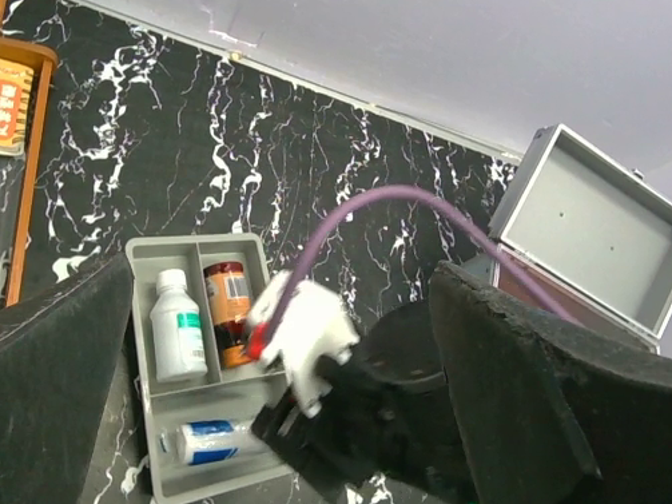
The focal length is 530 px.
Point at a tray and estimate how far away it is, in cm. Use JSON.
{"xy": [233, 393], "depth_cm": 51.2}
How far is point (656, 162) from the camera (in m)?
0.926
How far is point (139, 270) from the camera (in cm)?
52.6
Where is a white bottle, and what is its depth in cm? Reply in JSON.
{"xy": [177, 325], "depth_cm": 47.4}
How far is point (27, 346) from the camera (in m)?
0.090
